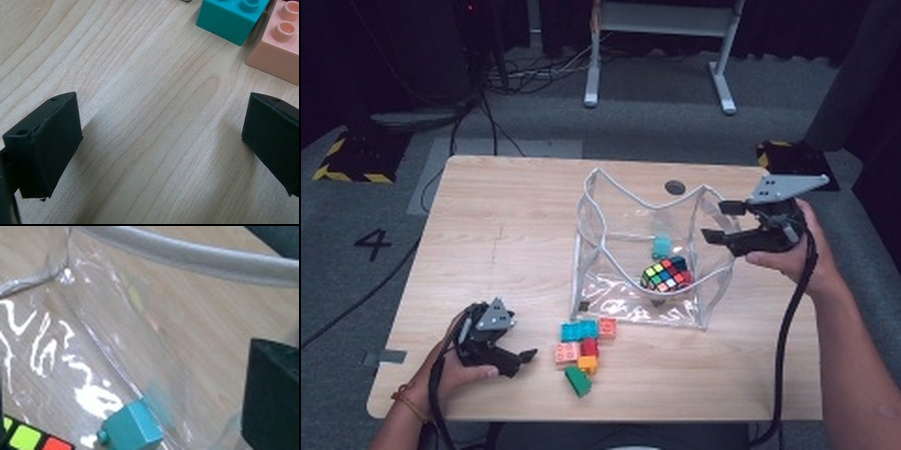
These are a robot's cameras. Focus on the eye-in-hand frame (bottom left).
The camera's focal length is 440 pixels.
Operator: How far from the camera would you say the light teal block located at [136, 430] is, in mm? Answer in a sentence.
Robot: The light teal block located at [136, 430] is at a depth of 295 mm.
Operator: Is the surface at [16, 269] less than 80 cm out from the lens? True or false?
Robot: true
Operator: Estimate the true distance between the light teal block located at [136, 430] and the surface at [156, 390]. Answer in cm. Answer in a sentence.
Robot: Going straight from the light teal block located at [136, 430] to the surface at [156, 390] covers 6.3 cm.
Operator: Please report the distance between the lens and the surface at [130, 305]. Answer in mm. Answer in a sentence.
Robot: From the viewpoint of this photo, the surface at [130, 305] is 399 mm away.
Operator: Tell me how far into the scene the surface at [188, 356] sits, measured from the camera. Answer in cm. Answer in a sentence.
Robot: From the lens, the surface at [188, 356] is about 38.0 cm away.
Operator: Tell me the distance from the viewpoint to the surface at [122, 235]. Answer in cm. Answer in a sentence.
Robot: The camera is separated from the surface at [122, 235] by 15.6 cm.
